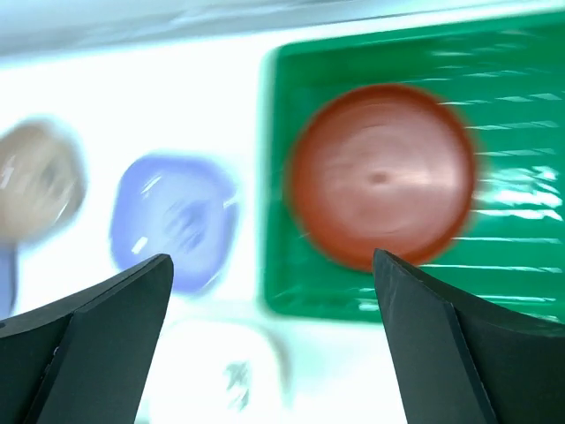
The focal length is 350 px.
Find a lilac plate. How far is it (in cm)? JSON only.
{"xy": [175, 208], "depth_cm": 40.0}
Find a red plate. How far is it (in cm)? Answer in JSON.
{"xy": [381, 176], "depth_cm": 32.8}
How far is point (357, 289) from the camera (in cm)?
33.6
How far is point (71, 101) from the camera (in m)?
0.462
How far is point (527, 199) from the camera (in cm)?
30.6
